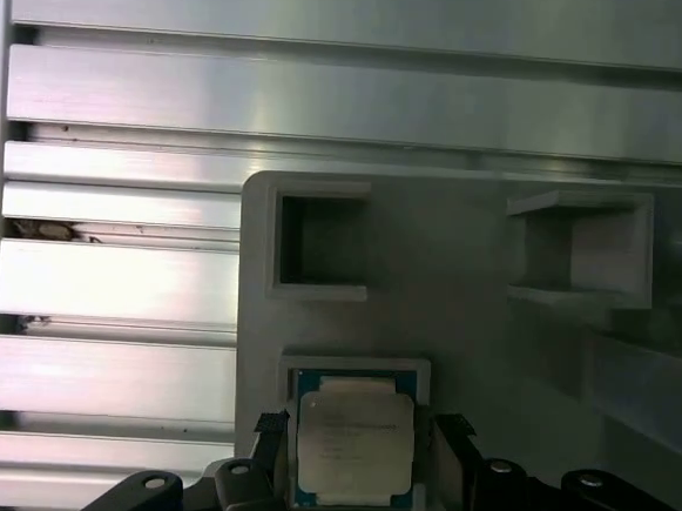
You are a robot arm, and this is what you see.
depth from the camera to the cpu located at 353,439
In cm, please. 17.3
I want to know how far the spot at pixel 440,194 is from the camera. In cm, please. 18.7
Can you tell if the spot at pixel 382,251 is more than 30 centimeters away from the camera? no
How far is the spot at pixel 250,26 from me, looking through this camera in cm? 19.0
